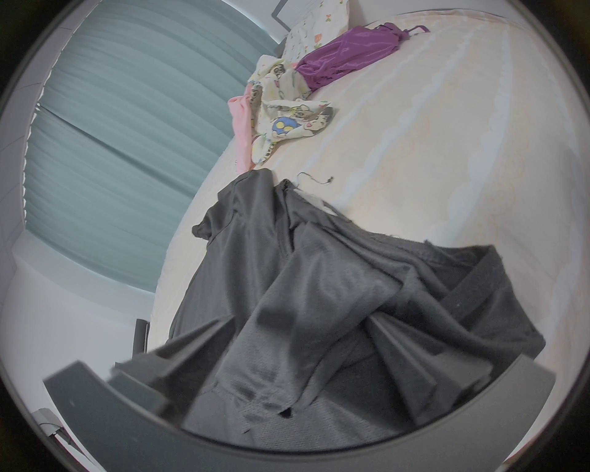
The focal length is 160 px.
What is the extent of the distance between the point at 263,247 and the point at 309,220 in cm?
5.1

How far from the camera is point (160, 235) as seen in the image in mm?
1440

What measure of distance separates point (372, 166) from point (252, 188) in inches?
6.09

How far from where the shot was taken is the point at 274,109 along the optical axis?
0.223m

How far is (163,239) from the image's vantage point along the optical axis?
1485 millimetres

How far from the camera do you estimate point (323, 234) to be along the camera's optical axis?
106mm

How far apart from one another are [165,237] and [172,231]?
0.385ft

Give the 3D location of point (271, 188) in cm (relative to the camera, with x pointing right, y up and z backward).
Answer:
(-2.7, 5.6, -18.3)

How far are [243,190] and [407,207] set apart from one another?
19.9 centimetres

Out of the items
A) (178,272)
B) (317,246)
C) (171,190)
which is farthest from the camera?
(171,190)

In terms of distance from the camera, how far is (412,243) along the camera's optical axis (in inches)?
2.92

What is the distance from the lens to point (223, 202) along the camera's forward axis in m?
0.315

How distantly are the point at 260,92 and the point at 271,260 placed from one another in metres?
0.287

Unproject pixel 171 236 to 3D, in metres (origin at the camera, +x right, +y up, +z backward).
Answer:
(-1.383, -0.005, -1.510)

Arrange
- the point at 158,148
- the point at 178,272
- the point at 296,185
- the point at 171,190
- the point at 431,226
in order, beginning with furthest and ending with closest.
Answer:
1. the point at 171,190
2. the point at 158,148
3. the point at 178,272
4. the point at 296,185
5. the point at 431,226

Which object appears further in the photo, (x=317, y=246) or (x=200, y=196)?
(x=200, y=196)

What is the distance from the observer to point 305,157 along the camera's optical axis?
18.6 cm

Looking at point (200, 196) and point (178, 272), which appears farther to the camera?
point (200, 196)

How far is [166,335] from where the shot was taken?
34.1 cm

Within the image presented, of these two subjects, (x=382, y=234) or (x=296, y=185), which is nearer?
(x=382, y=234)

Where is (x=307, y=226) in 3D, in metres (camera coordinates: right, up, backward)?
(0.009, 0.007, -0.118)

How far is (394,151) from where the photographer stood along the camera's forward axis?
104 mm

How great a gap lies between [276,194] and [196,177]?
1.554 m
